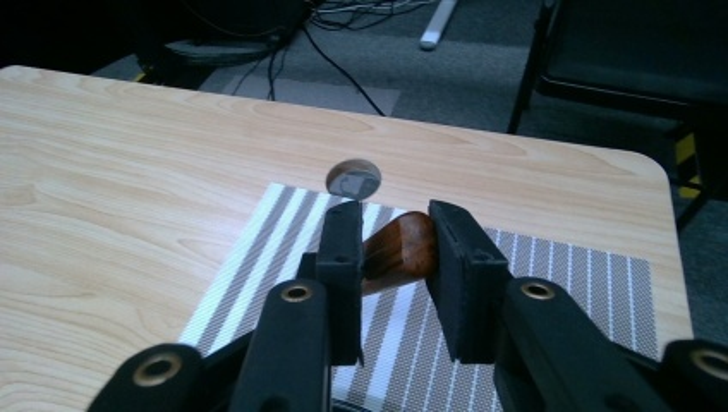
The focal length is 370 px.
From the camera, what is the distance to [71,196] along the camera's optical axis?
0.359 meters

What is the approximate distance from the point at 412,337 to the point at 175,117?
34.5cm

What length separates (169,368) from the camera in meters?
0.056

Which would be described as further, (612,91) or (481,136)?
(612,91)

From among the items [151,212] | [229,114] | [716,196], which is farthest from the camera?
[716,196]

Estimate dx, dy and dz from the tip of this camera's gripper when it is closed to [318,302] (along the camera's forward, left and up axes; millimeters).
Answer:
(-46, 17, -11)

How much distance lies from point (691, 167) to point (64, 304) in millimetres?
1442

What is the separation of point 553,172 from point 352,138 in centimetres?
18.2

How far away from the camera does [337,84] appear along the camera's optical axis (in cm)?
147.6

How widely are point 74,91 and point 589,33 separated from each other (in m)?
0.961

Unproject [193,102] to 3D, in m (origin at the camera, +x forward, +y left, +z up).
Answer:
(0.425, 0.195, 0.118)

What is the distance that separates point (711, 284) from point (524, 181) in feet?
3.274

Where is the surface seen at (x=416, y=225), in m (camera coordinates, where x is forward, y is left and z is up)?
(0.097, -0.014, -0.005)

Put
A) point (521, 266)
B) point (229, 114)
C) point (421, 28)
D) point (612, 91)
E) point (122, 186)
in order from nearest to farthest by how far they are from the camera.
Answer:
1. point (521, 266)
2. point (122, 186)
3. point (229, 114)
4. point (612, 91)
5. point (421, 28)

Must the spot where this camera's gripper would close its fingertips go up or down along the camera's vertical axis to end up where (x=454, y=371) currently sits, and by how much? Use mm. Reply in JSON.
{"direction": "down", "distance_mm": 98}

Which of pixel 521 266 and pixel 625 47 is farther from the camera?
pixel 625 47

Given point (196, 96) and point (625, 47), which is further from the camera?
point (625, 47)

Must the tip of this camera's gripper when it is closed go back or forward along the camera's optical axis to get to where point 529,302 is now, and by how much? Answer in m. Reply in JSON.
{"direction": "back", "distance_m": 0.047}

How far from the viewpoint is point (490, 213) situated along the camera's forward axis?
298mm

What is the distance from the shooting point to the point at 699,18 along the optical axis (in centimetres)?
81.1

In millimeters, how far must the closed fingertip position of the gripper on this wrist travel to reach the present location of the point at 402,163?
232

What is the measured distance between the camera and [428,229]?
0.097m

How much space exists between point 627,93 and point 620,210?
22.85 inches

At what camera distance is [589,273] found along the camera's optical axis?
26.1 centimetres

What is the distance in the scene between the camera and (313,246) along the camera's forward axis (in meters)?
0.296

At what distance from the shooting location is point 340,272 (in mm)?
74

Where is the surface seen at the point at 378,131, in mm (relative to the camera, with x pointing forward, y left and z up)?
(365, -15, 73)
